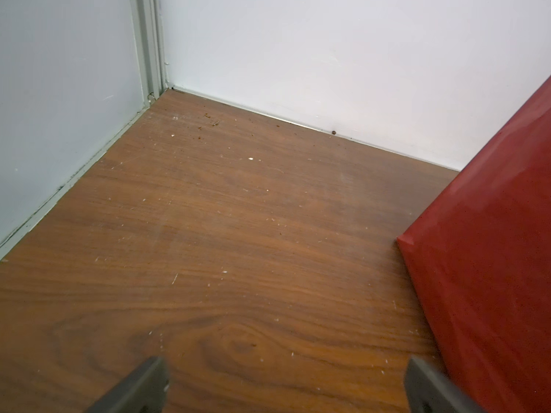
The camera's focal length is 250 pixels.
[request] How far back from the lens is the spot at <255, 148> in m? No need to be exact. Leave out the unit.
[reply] 0.36
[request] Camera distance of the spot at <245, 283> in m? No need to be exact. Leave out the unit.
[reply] 0.21
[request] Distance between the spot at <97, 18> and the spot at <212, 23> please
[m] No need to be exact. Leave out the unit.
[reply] 0.16
